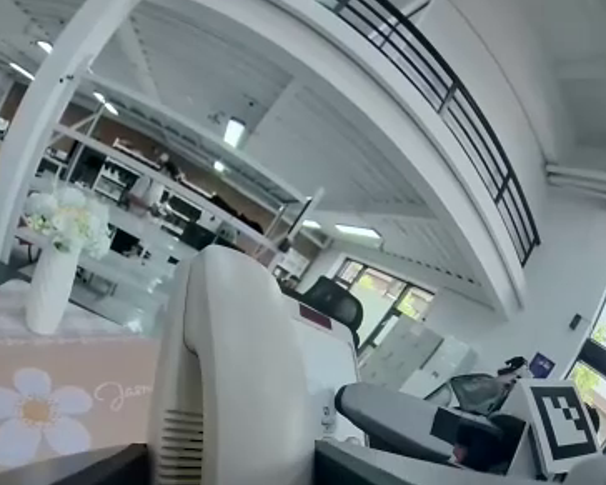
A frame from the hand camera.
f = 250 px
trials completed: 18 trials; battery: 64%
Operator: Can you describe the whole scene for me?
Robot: A smooth off-white piece of equipment fills the middle foreground, with a vase of pale flowers and a surface printed with a flower to the left. A black and white square marker sits on the right. Behind them is a large, high-ceilinged room with lights, windows, shelving and a balcony with a black railing.
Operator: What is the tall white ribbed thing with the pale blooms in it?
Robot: A flower vase
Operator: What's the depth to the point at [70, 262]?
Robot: ~31cm
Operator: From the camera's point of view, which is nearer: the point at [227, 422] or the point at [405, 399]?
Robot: the point at [227, 422]
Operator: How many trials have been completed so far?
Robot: 18 trials have been completed.
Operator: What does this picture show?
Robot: It shows a tilted, wide-angle view of a bright indoor workspace, with pale robot-like equipment up close and a curved upper balcony behind.
